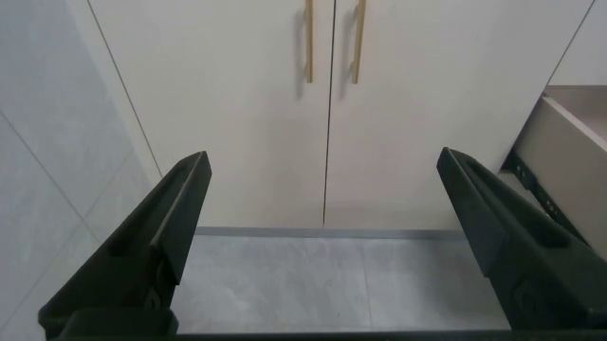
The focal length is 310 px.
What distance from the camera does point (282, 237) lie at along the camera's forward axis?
916mm

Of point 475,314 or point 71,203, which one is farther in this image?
point 475,314

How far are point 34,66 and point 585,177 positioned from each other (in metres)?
0.794

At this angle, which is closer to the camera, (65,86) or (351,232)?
(65,86)

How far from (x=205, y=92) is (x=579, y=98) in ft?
2.199

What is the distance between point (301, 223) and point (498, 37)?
1.862ft

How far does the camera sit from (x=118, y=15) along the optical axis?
46.5 cm

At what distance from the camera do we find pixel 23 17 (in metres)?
0.384

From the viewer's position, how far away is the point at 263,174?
692mm

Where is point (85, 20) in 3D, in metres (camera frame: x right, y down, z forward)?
(-0.327, -0.234, 0.470)

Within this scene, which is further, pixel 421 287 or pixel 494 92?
pixel 421 287

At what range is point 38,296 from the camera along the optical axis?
0.406m

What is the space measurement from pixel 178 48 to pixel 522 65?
0.564 metres

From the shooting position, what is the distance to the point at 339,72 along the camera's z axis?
525 mm

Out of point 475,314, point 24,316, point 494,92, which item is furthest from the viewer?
point 475,314

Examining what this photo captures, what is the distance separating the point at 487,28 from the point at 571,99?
235 millimetres

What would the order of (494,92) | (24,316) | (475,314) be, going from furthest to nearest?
(475,314) → (494,92) → (24,316)

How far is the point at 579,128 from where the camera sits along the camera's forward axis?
0.481m

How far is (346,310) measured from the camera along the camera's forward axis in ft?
2.514

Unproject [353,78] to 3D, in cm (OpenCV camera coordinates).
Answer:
(8.6, -15.8, 51.1)

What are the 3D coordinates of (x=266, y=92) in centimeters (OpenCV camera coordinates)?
(-6.2, -14.5, 55.2)

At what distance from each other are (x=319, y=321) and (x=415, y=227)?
13.61 inches

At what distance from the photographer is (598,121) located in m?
0.585
